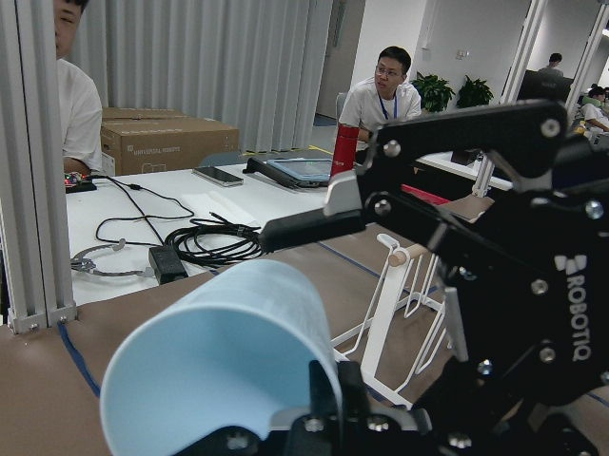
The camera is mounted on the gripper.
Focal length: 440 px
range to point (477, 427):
17.0 centimeters
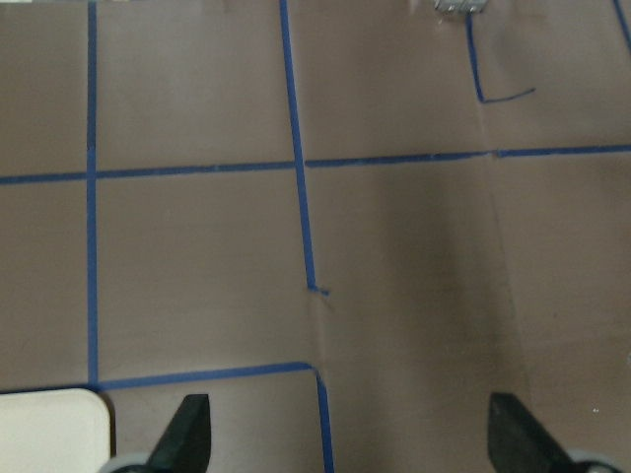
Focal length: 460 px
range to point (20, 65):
53.3 centimeters
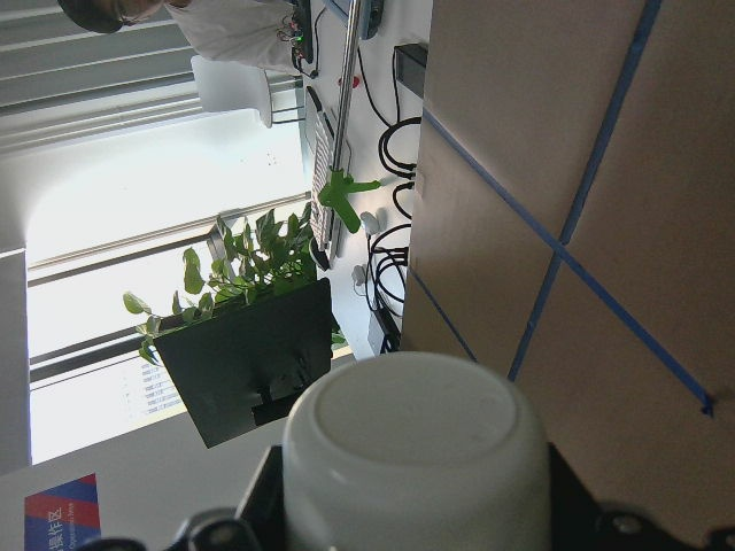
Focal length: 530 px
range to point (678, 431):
37.8 centimeters
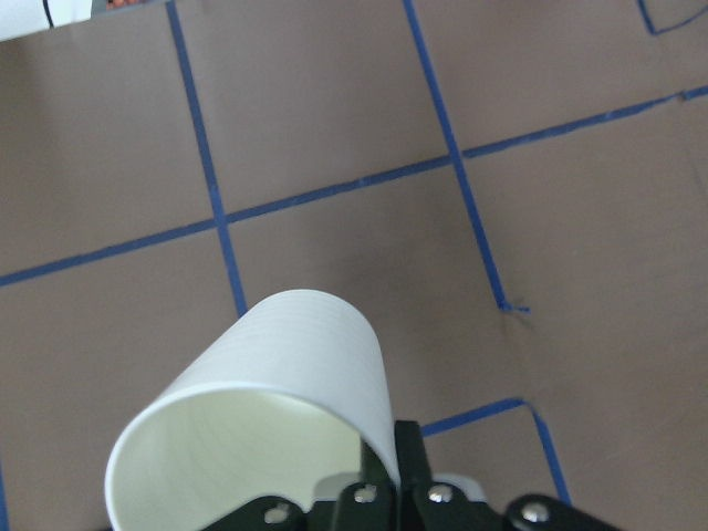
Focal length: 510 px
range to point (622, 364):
48.8 centimeters
